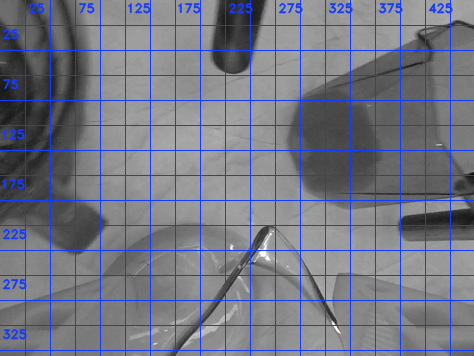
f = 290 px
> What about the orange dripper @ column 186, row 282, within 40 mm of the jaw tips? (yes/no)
No.
